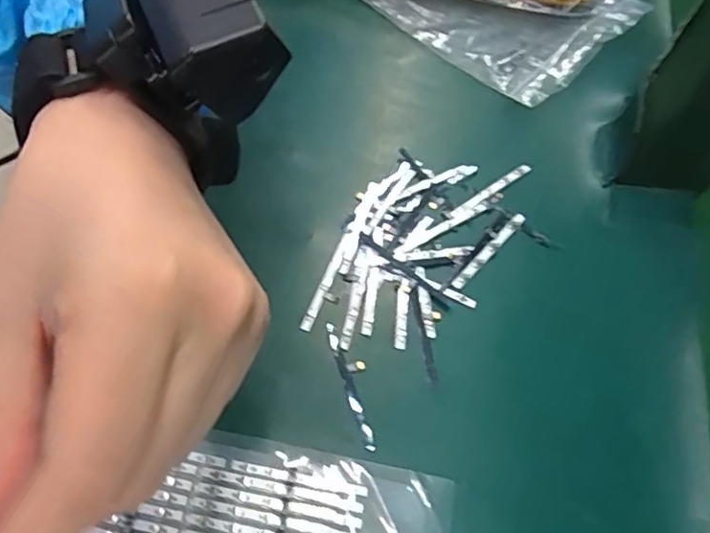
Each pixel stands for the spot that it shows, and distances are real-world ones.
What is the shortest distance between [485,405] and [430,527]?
0.06 m

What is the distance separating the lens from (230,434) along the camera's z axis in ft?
0.89

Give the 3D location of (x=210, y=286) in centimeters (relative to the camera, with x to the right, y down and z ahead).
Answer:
(-3.4, 0.5, 14.3)

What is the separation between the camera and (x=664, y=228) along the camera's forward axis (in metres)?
0.34

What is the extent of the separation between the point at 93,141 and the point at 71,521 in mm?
99

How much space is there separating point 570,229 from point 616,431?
11.1 cm

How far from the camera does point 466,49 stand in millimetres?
399

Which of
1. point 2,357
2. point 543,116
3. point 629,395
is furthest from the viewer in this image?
point 543,116

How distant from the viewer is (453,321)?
12.11 inches

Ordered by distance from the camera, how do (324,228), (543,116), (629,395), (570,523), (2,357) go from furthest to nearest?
(543,116) → (324,228) → (629,395) → (570,523) → (2,357)

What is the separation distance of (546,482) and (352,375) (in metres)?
0.10

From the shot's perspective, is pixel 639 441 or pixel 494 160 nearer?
pixel 639 441

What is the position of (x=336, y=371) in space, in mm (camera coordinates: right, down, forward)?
(-9, 50, 291)

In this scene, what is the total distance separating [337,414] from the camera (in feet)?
0.92

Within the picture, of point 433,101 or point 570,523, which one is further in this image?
point 433,101

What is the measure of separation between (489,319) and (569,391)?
5.0 centimetres

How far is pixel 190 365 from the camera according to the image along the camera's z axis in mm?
140

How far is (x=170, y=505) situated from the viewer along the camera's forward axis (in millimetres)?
253

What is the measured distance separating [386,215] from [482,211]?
0.05 m

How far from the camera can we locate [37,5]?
204 mm

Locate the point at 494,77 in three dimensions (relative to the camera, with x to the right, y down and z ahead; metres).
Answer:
(0.087, -0.118, 0.389)

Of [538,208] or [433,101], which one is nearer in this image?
[538,208]

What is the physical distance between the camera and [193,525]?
0.25 meters
